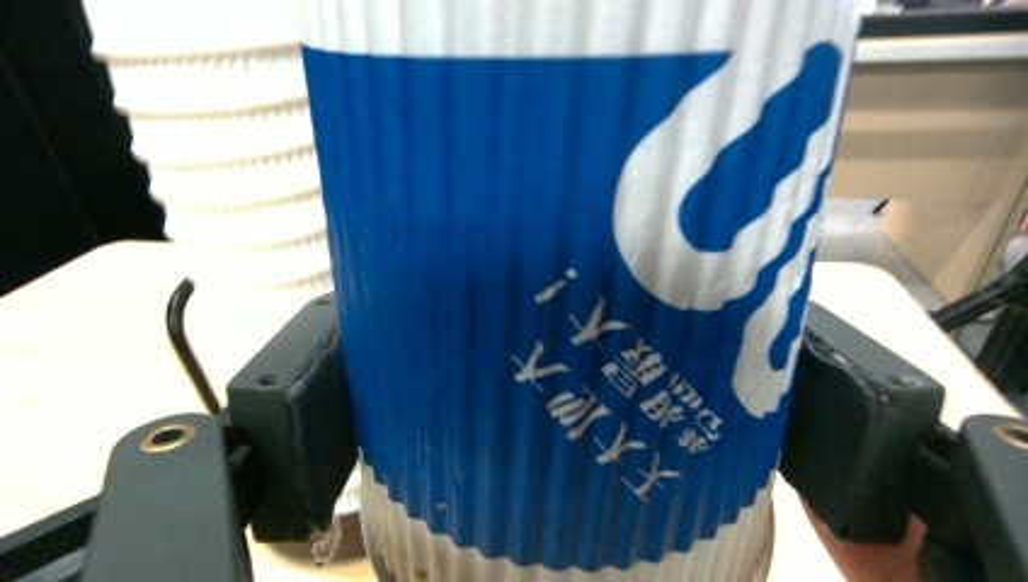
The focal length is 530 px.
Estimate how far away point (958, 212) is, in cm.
154.8
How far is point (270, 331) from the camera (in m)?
0.202
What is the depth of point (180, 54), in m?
0.153
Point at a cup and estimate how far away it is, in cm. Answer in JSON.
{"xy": [558, 301], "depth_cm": 5.0}
